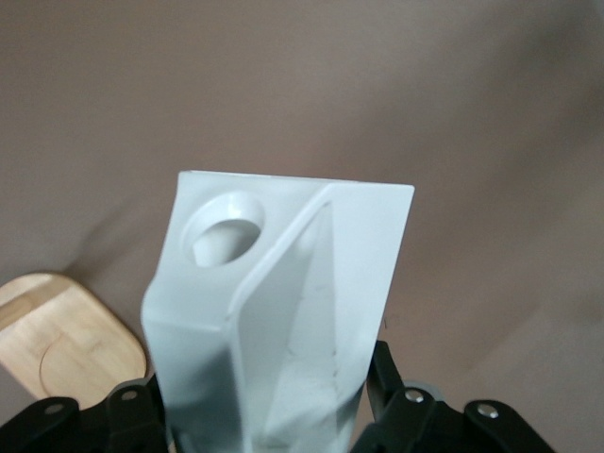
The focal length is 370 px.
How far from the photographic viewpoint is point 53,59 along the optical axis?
43.2cm

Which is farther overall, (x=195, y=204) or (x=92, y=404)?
(x=92, y=404)

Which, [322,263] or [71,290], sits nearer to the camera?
[322,263]

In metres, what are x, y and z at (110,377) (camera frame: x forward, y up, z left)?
(0.487, -0.198, 0.261)

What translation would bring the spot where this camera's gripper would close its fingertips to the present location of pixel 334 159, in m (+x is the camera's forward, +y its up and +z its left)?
(0.354, 0.164, -0.052)

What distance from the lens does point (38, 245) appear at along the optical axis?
45.6 centimetres

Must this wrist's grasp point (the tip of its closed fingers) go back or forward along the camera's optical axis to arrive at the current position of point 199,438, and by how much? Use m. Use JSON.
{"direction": "back", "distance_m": 0.059}

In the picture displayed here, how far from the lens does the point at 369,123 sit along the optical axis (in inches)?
20.55

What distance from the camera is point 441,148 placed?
0.55 meters

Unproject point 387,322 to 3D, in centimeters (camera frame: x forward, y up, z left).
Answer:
(57.0, -14.3, -12.9)

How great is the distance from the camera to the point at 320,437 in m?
0.14

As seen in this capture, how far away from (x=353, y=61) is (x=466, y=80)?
179 mm

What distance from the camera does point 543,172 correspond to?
0.59 m

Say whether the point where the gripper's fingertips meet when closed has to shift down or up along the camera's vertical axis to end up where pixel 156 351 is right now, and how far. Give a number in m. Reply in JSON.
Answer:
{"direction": "up", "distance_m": 0.033}

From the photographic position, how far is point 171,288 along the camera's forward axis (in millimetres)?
86

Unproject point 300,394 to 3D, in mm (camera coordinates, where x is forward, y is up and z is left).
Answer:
(136, -61, 2)

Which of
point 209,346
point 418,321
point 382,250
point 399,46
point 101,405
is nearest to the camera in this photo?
point 209,346

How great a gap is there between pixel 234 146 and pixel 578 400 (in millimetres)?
761

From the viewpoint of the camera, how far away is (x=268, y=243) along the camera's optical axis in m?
0.09

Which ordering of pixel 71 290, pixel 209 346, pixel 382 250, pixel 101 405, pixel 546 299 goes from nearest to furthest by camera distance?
pixel 209 346, pixel 101 405, pixel 382 250, pixel 71 290, pixel 546 299

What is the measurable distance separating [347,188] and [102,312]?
1.528 feet

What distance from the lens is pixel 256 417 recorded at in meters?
0.13

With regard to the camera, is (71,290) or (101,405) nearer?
(101,405)

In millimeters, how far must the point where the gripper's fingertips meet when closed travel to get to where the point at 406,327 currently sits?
458

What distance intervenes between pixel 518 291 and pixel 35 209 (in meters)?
0.72

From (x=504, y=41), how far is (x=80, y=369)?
2.499 feet

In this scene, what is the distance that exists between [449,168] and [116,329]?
20.75 inches
